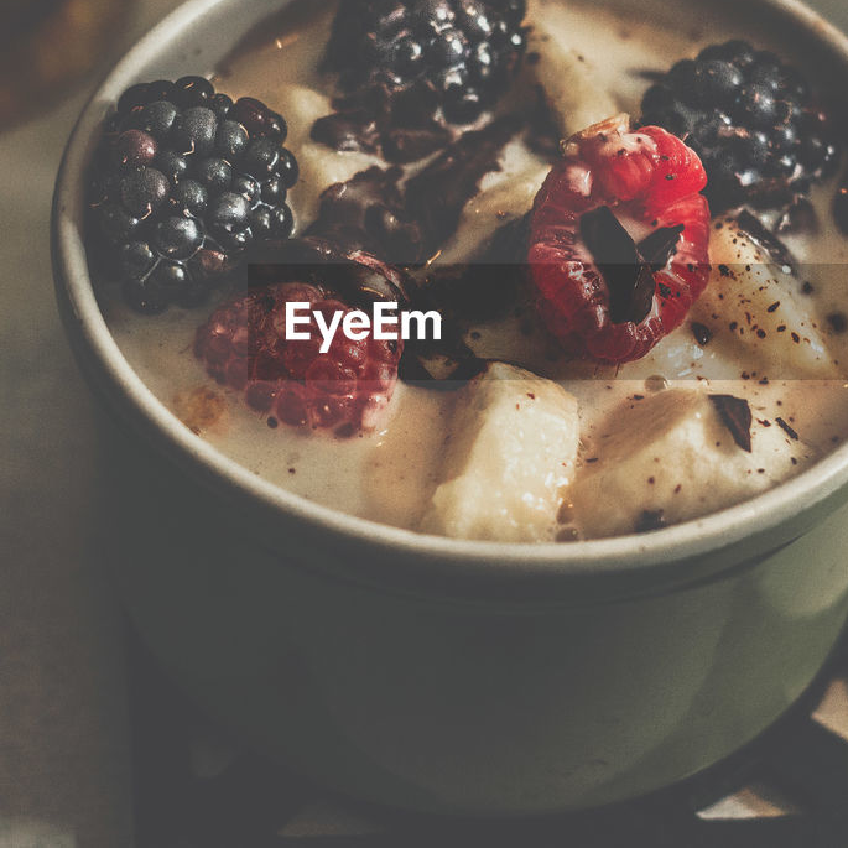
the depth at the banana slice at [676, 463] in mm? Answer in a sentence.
It's roughly 207 mm from the lens.
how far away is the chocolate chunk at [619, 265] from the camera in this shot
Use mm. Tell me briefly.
Close to 208 mm.
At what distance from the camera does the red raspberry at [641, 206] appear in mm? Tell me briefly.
About 212 mm.
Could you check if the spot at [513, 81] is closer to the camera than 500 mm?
yes
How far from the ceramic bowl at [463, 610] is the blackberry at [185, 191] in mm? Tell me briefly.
roughly 53 mm
